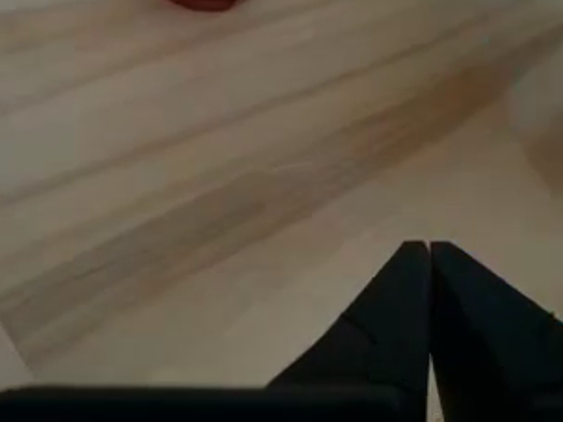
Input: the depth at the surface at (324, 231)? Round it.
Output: 10 inches.
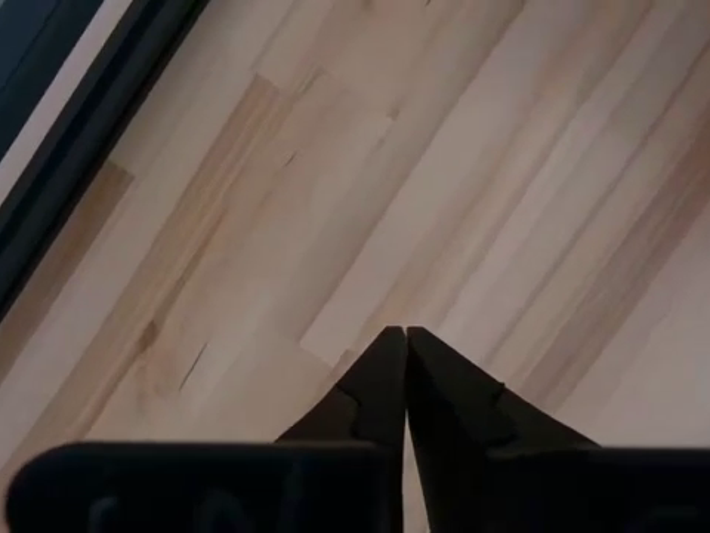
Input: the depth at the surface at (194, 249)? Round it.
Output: 10 inches.
